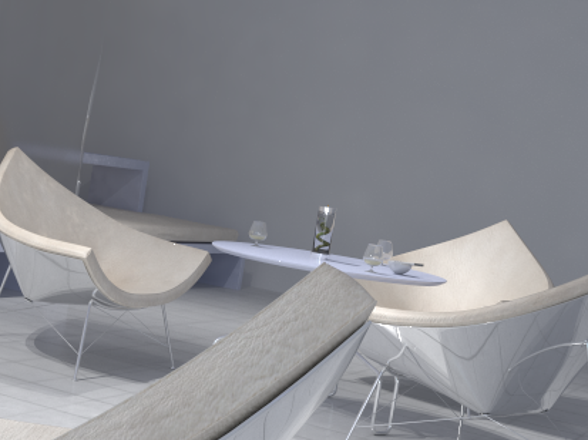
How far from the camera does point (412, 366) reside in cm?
379

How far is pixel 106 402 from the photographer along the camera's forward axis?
4.03 m

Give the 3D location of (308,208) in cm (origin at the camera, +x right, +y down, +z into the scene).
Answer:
(9, -8, 869)

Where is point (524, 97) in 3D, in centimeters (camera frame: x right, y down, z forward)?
(143, -77, 817)

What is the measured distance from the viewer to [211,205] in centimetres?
896

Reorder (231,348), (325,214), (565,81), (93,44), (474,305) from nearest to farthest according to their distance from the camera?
(231,348), (325,214), (474,305), (93,44), (565,81)

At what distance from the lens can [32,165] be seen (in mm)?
4893

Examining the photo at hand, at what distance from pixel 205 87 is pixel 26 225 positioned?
4.42 metres

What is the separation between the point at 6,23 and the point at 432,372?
3.76m

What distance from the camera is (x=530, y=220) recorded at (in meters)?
8.14

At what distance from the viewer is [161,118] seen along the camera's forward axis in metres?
9.13

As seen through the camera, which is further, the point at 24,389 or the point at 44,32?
the point at 44,32

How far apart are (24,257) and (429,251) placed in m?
2.02

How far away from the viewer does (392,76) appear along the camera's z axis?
849 centimetres

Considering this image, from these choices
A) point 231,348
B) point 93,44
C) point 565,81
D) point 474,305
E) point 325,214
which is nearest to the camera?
point 231,348

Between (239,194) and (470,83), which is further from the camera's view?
(239,194)

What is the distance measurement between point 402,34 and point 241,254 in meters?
4.54

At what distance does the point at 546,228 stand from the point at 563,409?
2651 millimetres

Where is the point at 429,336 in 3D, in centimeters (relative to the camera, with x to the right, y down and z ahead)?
(37, 33, 364)

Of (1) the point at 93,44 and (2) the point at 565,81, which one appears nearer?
(1) the point at 93,44

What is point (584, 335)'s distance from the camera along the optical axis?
375 cm

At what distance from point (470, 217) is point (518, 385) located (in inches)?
180

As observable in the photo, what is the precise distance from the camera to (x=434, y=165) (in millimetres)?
8367
